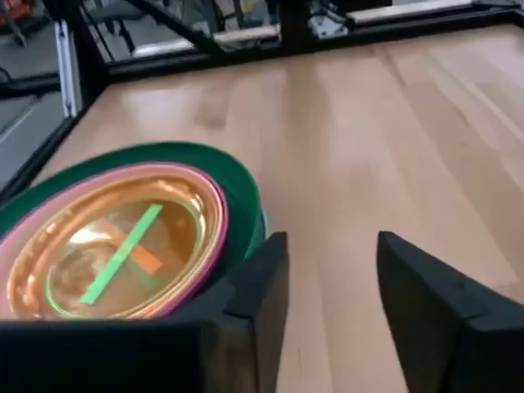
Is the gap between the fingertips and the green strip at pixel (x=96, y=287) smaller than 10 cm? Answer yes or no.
No
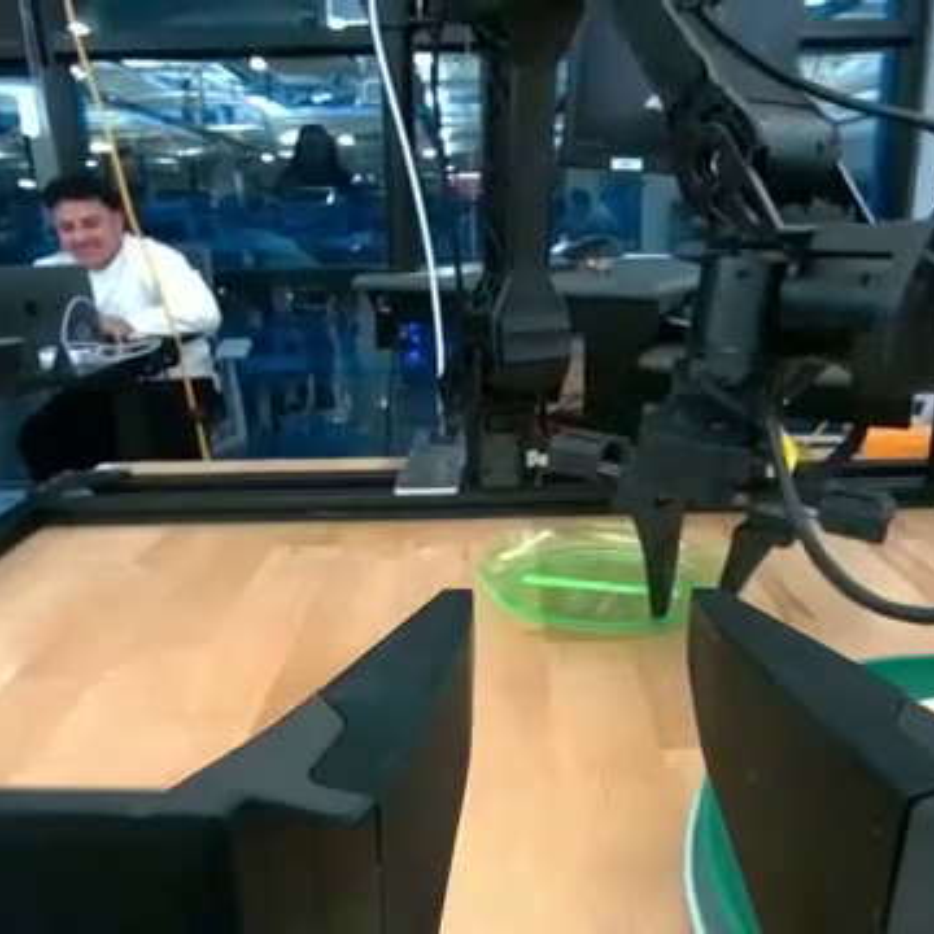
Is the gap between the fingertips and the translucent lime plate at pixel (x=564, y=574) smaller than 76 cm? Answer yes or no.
Yes
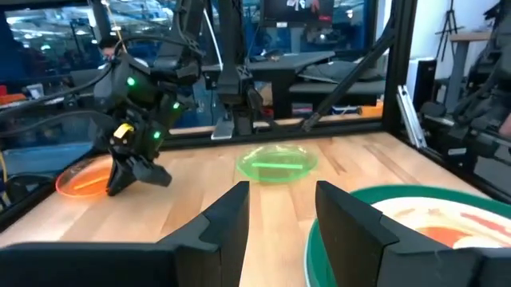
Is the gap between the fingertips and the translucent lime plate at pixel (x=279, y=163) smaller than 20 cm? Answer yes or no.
No
